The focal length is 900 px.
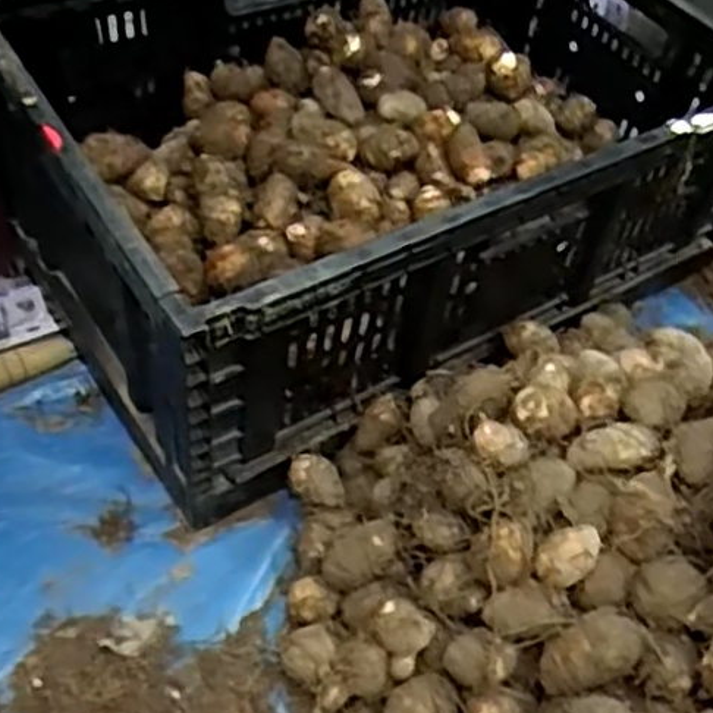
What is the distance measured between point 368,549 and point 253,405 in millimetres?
127

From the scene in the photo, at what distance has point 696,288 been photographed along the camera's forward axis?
90.2cm

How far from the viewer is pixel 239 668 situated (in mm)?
601

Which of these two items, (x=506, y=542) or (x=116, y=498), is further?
(x=116, y=498)

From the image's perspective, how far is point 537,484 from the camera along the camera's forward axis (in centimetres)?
56.3

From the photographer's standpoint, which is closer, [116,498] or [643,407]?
[643,407]

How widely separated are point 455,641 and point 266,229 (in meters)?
0.371

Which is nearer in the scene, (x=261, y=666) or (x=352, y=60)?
(x=261, y=666)

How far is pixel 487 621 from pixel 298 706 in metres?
0.135

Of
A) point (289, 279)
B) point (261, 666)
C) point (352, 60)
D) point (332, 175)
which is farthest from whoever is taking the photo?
point (352, 60)

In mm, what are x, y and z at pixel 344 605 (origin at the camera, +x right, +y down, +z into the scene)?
(-8, 168, 610)

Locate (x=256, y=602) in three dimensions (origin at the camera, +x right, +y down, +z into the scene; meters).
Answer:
(-0.070, 0.173, 0.639)

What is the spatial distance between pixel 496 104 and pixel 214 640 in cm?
53.7

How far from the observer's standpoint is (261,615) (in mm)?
632

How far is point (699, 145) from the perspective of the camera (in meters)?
0.723

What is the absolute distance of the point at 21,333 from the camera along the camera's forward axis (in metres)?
0.851

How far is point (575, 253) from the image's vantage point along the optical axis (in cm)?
76.1

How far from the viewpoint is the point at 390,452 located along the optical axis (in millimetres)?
682

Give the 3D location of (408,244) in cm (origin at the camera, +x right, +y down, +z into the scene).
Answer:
(3.4, -7.3, 58.4)

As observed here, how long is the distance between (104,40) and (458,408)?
19.38 inches

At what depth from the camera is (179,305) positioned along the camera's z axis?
1.725 ft

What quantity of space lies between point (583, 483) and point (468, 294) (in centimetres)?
19.2

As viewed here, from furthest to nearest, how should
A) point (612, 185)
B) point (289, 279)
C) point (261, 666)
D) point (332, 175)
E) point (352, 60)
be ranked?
point (352, 60), point (332, 175), point (612, 185), point (261, 666), point (289, 279)
